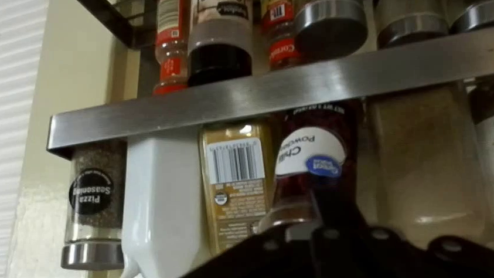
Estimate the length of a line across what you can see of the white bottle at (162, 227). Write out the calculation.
Actual size: about 5.2 cm
Endpoints: (123, 221), (204, 234)
Size in pixels = sqrt((204 - 123)^2 + (234 - 221)^2) = 82 px
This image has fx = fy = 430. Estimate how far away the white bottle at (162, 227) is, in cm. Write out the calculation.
Distance = focal length * actual size / size in pixels = 430 * 5.2 / 82 = 27.3 cm
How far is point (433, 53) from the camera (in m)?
0.21
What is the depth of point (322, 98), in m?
0.23
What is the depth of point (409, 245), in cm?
12.3
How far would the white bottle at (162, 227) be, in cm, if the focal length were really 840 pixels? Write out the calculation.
Distance = focal length * actual size / size in pixels = 840 * 5.2 / 82 = 53.3 cm
